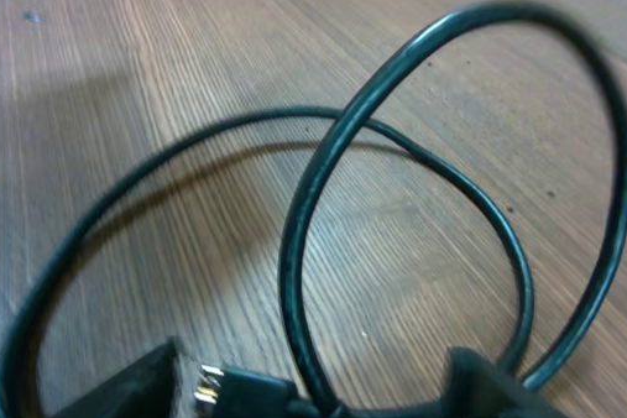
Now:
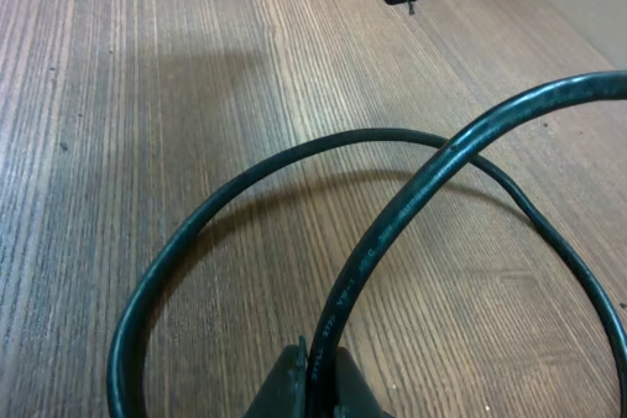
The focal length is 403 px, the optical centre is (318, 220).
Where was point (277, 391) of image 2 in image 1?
on the gripper
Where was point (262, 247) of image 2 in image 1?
[128, 246]
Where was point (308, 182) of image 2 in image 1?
[176, 178]
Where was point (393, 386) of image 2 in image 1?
[264, 335]
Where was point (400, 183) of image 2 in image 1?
[273, 155]
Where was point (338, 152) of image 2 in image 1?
[206, 143]
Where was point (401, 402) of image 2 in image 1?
[272, 348]
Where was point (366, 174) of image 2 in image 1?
[236, 156]
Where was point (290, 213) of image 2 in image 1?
[156, 210]
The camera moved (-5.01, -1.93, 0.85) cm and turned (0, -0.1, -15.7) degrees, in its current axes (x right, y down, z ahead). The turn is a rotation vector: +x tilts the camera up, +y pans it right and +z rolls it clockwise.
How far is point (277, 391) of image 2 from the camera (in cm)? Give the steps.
Match in image 1: it moves with the camera, so can't triangulate
Depth ≈ 7.0 cm
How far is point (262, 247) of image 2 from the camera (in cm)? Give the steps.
Match in image 1: (128, 246)
Lens distortion: small
With the camera's turn undone = (128, 246) rotated by (0, 0.1, 15.7) degrees = (129, 194)
Parallax in x = 129 − 262 = -133 px
Pixels from centre = 129 − 318 = -189 px
Depth = (focal length × move right − pixels from centre × move ahead) / parallax = (403 × (-5.01) − (-189) × 0.85) / (-133) = (-2019.03 − (-160.65)) / (-133) = -1858.38 / (-133) = 14.0 cm
